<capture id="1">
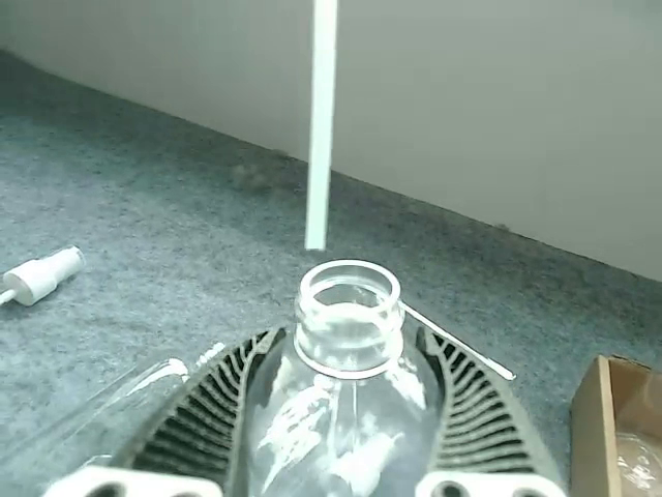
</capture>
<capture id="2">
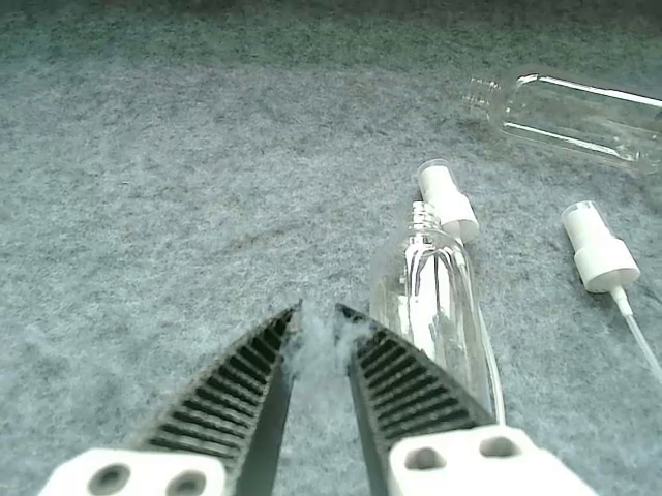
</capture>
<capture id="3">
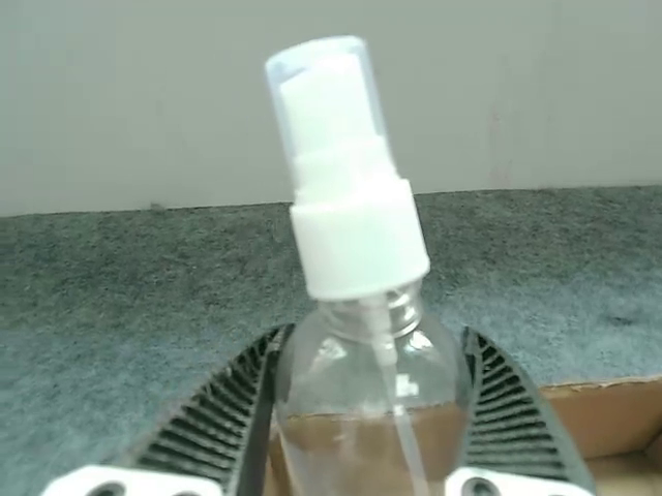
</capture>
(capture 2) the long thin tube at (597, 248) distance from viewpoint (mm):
233
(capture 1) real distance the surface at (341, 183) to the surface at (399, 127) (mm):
81
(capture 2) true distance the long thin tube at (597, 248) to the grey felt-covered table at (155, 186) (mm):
228
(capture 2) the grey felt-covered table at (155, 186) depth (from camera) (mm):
247
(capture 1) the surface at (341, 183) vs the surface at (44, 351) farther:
surface at (341, 183)
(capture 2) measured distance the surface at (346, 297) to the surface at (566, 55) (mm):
299
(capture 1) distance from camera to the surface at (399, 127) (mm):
457
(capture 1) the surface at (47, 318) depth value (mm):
273
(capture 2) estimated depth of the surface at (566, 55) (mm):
377
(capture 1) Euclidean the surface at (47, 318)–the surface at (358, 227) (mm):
245
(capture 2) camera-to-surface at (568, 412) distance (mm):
197
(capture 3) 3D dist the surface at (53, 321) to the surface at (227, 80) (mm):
158
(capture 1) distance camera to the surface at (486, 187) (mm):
450
